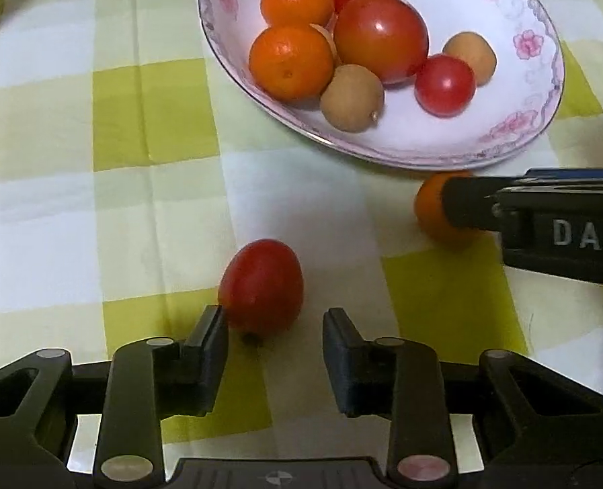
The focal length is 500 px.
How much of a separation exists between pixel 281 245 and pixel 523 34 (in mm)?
184

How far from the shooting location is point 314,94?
19.5 cm

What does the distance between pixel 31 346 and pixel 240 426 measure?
0.085 m

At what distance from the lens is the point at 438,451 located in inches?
2.67

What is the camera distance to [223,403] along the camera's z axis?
17.6 centimetres

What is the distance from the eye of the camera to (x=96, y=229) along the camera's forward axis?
0.191 m

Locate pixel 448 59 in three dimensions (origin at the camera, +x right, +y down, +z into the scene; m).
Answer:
(0.068, -0.083, 0.212)

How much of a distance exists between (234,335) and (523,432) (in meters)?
0.131

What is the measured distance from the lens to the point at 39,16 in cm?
22.6

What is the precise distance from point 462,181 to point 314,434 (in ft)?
0.357

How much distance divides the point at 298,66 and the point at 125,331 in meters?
0.120

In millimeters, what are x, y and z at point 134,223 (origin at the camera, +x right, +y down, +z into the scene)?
(-67, -8, 195)

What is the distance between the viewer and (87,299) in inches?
7.10

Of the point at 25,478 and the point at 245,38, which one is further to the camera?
the point at 245,38

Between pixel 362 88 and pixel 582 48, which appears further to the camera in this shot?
pixel 582 48

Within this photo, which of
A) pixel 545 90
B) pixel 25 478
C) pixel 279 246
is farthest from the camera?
pixel 545 90

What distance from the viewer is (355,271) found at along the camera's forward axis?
0.666 feet

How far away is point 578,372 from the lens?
199 millimetres

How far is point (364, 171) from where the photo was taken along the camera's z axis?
0.220 m

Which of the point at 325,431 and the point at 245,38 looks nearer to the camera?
the point at 325,431

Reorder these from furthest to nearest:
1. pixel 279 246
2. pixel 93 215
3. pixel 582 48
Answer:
1. pixel 582 48
2. pixel 93 215
3. pixel 279 246

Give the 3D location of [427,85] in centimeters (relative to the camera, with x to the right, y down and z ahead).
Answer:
(5.8, -7.1, 21.5)

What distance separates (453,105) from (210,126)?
0.111 metres
